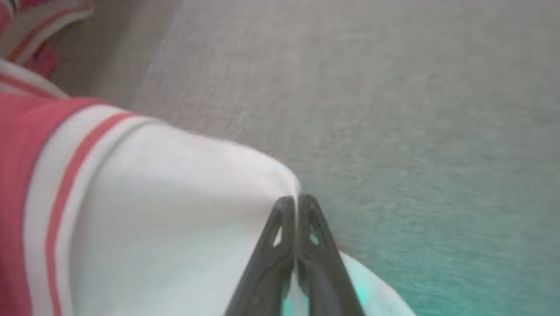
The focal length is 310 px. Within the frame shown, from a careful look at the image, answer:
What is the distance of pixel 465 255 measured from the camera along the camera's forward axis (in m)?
0.100

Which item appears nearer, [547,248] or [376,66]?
[547,248]

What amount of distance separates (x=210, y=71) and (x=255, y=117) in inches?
1.72

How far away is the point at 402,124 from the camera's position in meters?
0.129

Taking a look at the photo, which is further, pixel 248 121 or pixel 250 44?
pixel 250 44

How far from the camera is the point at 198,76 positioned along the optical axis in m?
0.169

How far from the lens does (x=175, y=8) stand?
0.696ft

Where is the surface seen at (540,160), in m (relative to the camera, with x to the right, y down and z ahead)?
(0.097, 0.001, 0.111)

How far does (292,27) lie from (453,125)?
0.330 ft

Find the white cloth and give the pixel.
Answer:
(159, 244)

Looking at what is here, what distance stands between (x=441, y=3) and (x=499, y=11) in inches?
1.10

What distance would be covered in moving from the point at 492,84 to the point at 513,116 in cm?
1.8

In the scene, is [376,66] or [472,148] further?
[376,66]

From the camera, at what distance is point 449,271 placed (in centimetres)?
9.9

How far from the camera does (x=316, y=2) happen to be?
185 mm

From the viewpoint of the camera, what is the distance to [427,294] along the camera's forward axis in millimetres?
97

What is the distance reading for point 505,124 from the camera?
120mm

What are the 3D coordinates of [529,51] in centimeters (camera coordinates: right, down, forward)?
(11.3, -4.9, 13.7)
